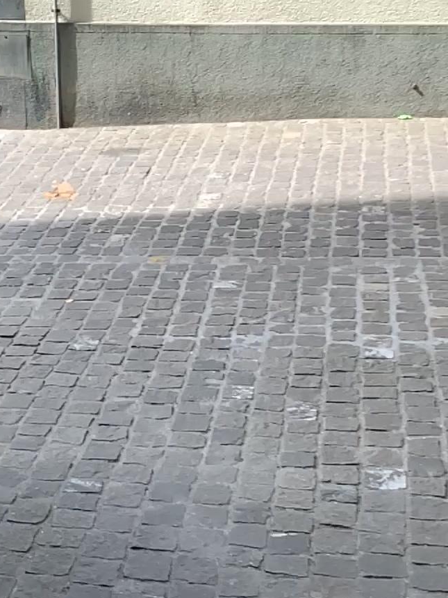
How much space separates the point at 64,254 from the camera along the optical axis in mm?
4870

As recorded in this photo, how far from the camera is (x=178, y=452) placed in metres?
3.20

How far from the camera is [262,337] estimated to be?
4.00m

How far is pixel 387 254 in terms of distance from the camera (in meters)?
4.83

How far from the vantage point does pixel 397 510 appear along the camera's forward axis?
2.90 m

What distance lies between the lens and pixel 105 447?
3.21 m

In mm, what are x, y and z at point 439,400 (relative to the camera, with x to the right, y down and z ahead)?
(666, 314, 3513)

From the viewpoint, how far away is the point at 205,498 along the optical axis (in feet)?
9.70

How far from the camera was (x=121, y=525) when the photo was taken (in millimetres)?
2822

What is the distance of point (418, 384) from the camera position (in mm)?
3623
